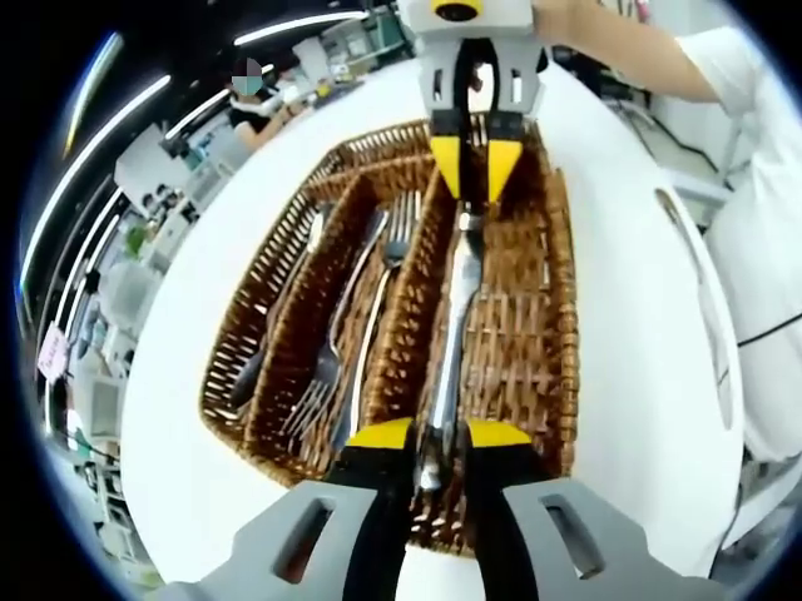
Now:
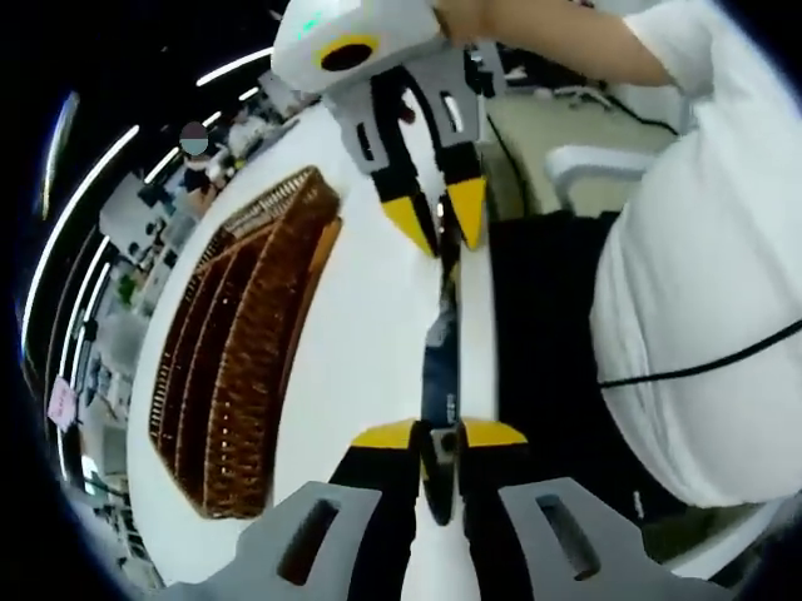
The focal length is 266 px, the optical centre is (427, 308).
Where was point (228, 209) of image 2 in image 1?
[300, 147]
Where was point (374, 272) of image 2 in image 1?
[632, 229]
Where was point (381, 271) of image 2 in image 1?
[639, 230]
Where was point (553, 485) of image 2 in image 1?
on the gripper
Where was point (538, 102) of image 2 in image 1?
hidden
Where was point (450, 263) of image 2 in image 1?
moved
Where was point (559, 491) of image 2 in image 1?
on the gripper
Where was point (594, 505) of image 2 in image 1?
on the gripper
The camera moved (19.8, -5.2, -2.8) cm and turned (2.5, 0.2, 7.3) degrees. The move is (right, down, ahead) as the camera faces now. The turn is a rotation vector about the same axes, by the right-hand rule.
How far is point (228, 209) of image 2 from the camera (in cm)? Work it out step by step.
Same point in image 1: (300, 147)
Lens distortion: too large to triangulate
Depth ≈ 55.0 cm
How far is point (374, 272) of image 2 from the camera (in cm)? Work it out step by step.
Same point in image 1: (632, 229)
Lens distortion: too large to triangulate
Depth ≈ 19.3 cm
